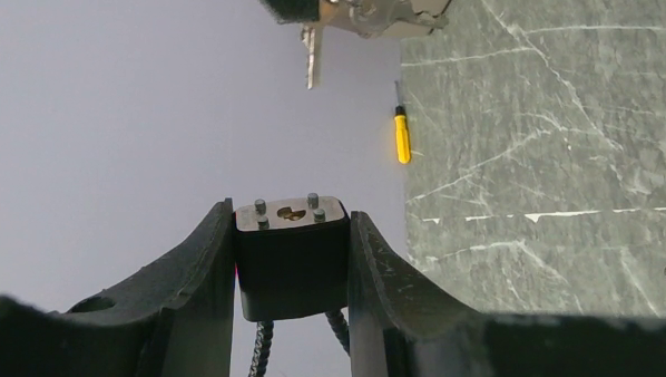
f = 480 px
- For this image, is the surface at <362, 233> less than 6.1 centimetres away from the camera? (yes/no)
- no
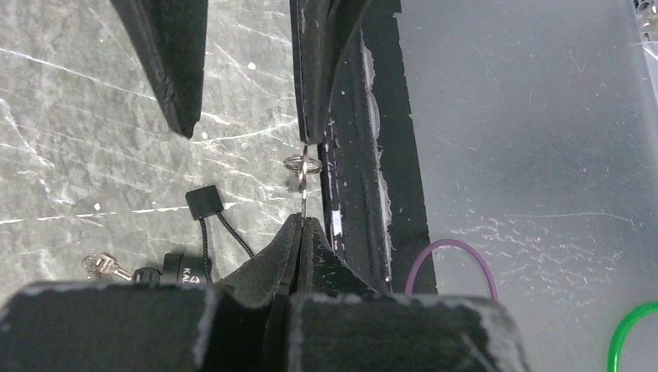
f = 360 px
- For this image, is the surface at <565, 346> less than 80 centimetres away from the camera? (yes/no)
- yes
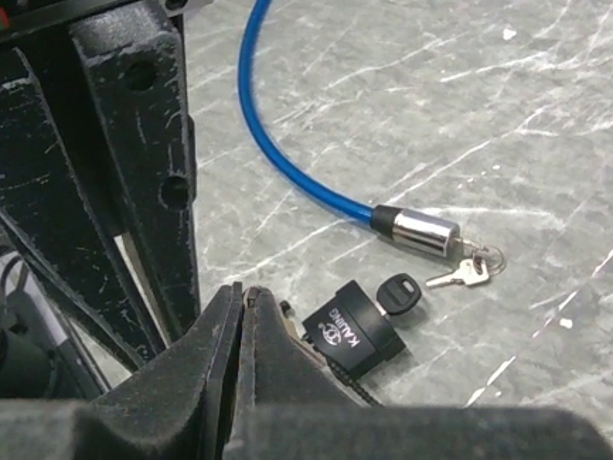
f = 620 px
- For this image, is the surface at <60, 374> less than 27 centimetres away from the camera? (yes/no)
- no
